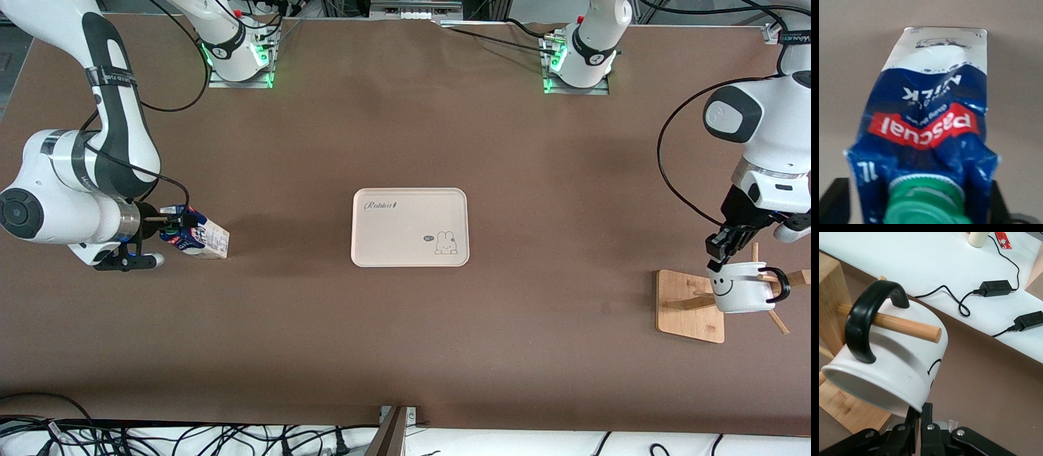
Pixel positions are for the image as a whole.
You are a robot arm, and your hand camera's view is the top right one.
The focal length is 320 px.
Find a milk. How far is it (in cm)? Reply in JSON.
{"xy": [929, 118], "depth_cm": 15.1}
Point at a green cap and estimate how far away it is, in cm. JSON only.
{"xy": [924, 216], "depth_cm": 11.6}
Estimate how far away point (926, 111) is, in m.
0.157
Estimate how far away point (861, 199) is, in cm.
12.6
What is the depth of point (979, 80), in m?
0.173
